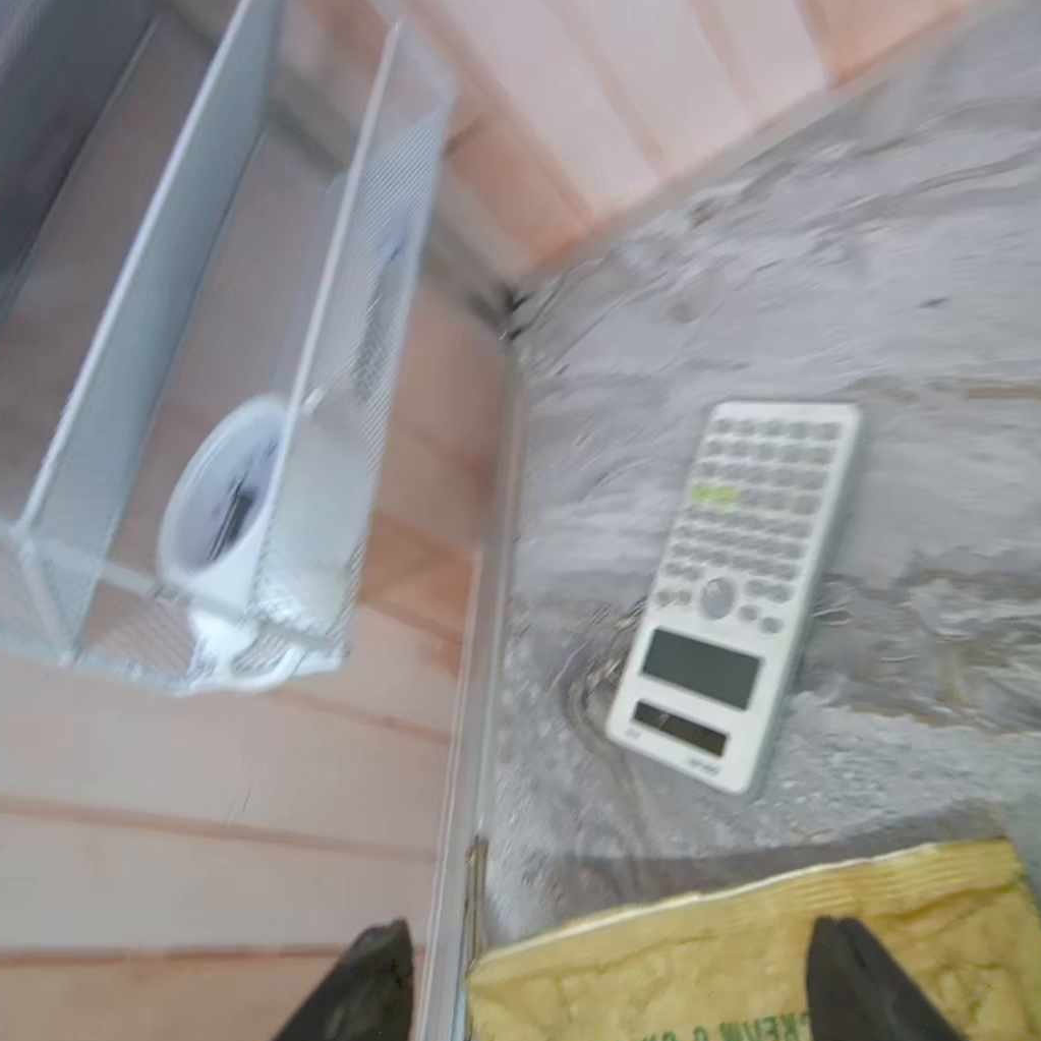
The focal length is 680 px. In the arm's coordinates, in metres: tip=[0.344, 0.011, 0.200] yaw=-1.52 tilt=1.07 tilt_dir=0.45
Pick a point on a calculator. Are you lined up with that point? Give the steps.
Calculator: at (711, 663)
Spot straight below the gripper: (920, 932)
Offset right in the image ≈ -0.064 m
Offset up in the image ≈ 0.095 m
Image right, in the arm's axes = (cos(yaw), sin(yaw)) = (cos(-1.52), sin(-1.52)) = (0.051, -0.999)
Image up, in the arm's axes = (-sin(yaw), cos(yaw)) = (0.999, 0.051)
Move = offset right × image right + offset up × image up = -0.064 × (0.051, -0.999) + 0.095 × (0.999, 0.051) = (0.092, 0.069) m
New position = tip + move = (0.344, 0.011) + (0.092, 0.069) = (0.436, 0.080) m
Distance to move = √(0.092² + 0.069²) = 0.115 m
Lined up (within 0.02 m)? 0.115 ≥ 0.02, so no
